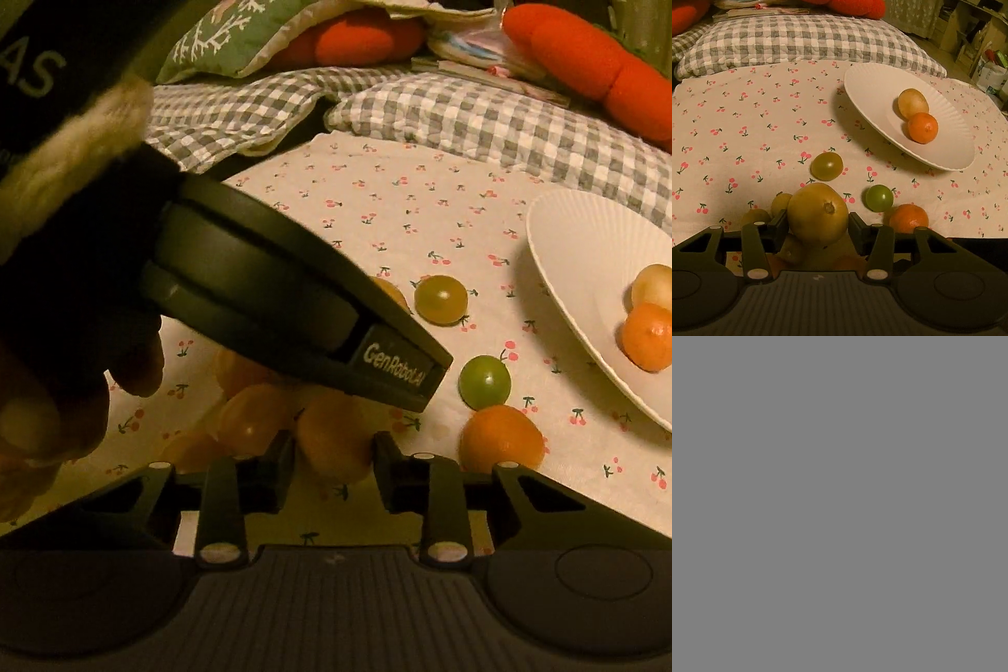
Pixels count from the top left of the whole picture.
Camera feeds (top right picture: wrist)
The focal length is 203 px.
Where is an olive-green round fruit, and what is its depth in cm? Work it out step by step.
Pixel: (826, 165)
Endpoints: (815, 178), (838, 155)
Apparent span = √((838 - 815)² + (178 - 155)²) = 33 px
Real span ≈ 3.2 cm
Depth = focal length × real span / apparent span = 203 × 3.2 / 33 = 19.7 cm
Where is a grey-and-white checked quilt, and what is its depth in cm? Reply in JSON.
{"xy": [802, 45], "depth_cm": 32.5}
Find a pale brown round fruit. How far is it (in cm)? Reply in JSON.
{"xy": [913, 103], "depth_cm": 24.0}
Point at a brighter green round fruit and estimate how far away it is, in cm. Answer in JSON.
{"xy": [879, 198], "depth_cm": 18.0}
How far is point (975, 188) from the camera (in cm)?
21.9
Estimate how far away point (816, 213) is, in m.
0.135
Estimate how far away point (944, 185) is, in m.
0.217
